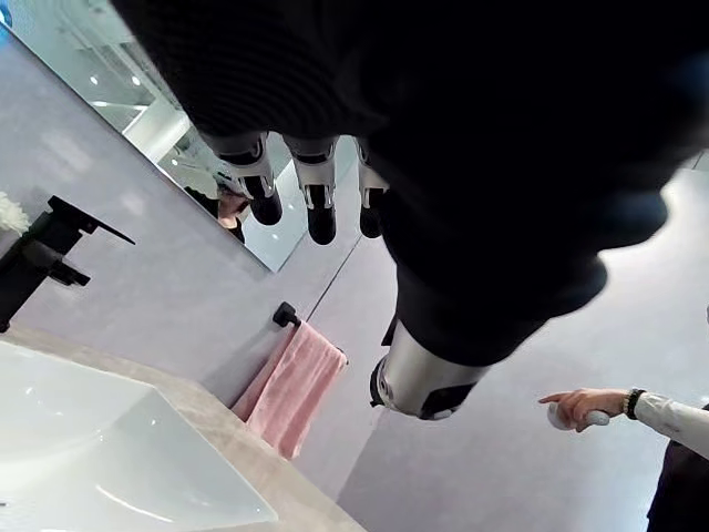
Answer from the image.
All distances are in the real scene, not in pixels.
Going straight from the spot at (242, 371) to the spot at (692, 385) covers 156.9 cm.
Between the spot at (242, 371) and the spot at (692, 385), the one lying at greater depth is the spot at (692, 385).
The vector from the spot at (41, 52) to the spot at (39, 313) has a length of 33.3 cm.
